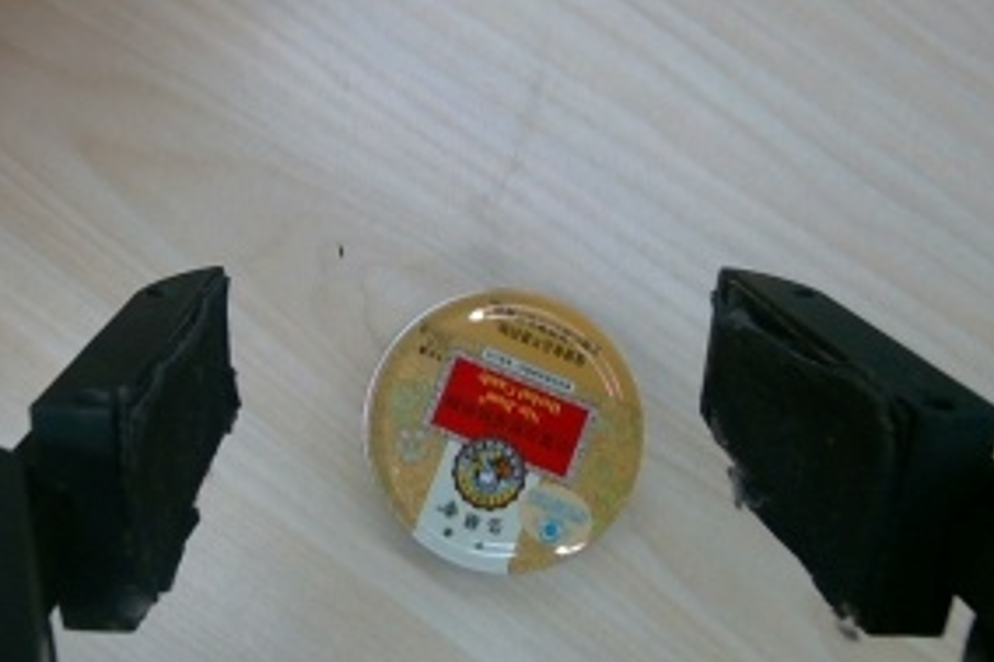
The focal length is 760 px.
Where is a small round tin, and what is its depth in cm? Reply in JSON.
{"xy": [505, 429], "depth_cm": 18.9}
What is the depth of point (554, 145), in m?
0.224
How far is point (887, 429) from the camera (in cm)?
6.8
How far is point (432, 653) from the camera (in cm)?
20.3
